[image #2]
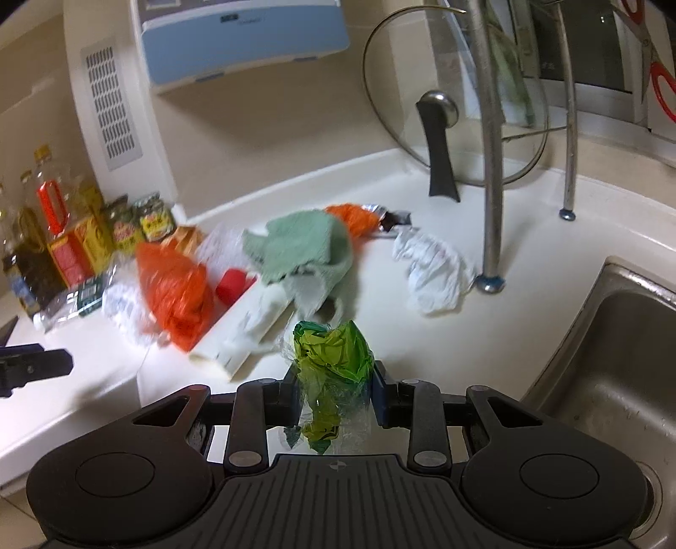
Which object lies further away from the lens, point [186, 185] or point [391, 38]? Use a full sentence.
Of point [186, 185] and point [391, 38], the more distant from the viewpoint is point [391, 38].

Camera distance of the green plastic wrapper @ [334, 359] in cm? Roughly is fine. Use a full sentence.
The z-distance from the camera to the green plastic wrapper @ [334, 359] is 12 cm.

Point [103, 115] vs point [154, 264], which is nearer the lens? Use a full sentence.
Measured from the camera, the closer of point [103, 115] and point [154, 264] is point [154, 264].

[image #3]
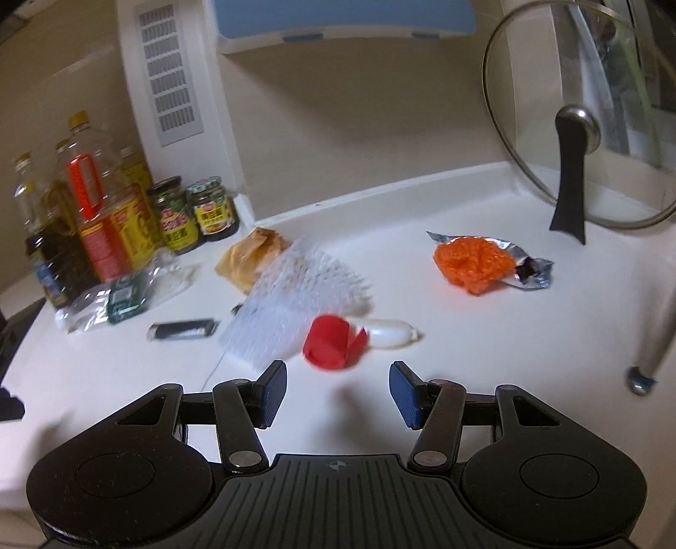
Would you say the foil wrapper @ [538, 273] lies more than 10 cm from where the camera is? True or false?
true

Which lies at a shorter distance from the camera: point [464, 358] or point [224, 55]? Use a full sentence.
Comparing point [464, 358] with point [224, 55], the nearer to the camera is point [464, 358].

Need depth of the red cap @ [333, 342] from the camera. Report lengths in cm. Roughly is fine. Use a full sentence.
The distance between the lens and the red cap @ [333, 342] is 22 cm.

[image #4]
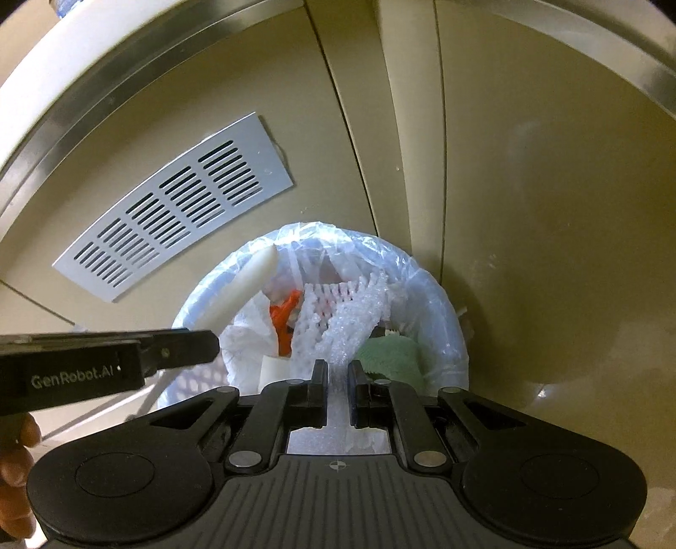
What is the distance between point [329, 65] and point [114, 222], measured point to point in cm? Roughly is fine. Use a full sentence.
Measured point to point, point [329, 65] and point [114, 222] are 21 cm apart.

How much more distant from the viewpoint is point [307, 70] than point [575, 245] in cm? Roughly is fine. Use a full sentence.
The range offset of point [307, 70] beyond point [575, 245] is 7 cm.

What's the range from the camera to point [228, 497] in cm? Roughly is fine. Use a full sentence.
Seen from the camera, point [228, 497] lies at a depth of 4 cm.

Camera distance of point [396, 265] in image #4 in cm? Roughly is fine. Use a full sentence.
In camera coordinates, point [396, 265] in image #4 has a depth of 23 cm.

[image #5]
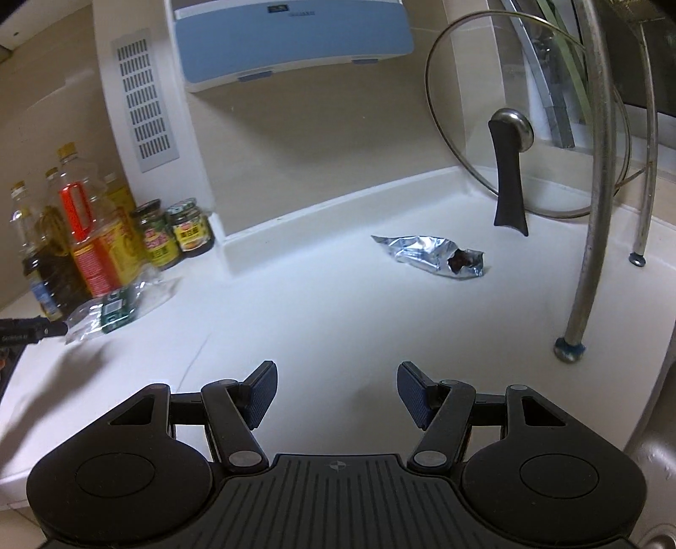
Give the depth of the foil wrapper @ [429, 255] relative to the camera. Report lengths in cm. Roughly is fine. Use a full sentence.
Relative to the camera, the foil wrapper @ [429, 255] sits at a depth of 35 cm.

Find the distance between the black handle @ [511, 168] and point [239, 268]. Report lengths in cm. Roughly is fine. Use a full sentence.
A straight line from the black handle @ [511, 168] to point [239, 268] would be 40 cm long.

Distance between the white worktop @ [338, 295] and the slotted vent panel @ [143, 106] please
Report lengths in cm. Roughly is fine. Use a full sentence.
The real-world distance between the white worktop @ [338, 295] and the slotted vent panel @ [143, 106] is approximately 52 cm.

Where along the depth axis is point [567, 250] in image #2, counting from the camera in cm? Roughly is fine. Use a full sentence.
Point [567, 250] in image #2 is at a depth of 30 cm.

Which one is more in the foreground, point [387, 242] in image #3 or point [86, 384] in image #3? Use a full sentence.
In the depth comparison of point [387, 242] in image #3 and point [86, 384] in image #3, the closer one is point [86, 384] in image #3.

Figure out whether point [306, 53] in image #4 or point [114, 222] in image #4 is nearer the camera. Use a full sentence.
Looking at point [114, 222] in image #4 and point [306, 53] in image #4, what sits nearer the lens is point [306, 53] in image #4.

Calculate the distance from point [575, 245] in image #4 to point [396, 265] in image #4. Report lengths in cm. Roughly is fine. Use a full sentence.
The distance of point [575, 245] in image #4 from point [396, 265] in image #4 is about 14 cm.

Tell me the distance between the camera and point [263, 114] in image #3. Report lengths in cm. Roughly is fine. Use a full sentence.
The estimated depth of point [263, 114] in image #3 from the camera is 30 cm.

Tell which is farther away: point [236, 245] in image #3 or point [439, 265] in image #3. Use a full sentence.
Between point [439, 265] in image #3 and point [236, 245] in image #3, the one that lies farther from the camera is point [236, 245] in image #3.

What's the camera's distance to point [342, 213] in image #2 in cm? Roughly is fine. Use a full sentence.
In camera coordinates, point [342, 213] in image #2 has a depth of 37 cm.

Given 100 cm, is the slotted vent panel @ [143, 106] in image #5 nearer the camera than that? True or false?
true

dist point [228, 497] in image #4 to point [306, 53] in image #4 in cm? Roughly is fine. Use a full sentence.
The distance of point [228, 497] in image #4 from point [306, 53] in image #4 is about 23 cm.

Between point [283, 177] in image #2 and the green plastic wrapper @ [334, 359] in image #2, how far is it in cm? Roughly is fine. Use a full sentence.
The green plastic wrapper @ [334, 359] in image #2 and point [283, 177] in image #2 sit about 45 cm from each other.

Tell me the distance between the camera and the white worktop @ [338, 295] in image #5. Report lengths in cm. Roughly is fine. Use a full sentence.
The z-distance from the camera to the white worktop @ [338, 295] in image #5 is 35 cm.

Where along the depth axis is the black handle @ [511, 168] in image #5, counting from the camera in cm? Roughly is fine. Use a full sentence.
Relative to the camera, the black handle @ [511, 168] in image #5 sits at a depth of 35 cm.

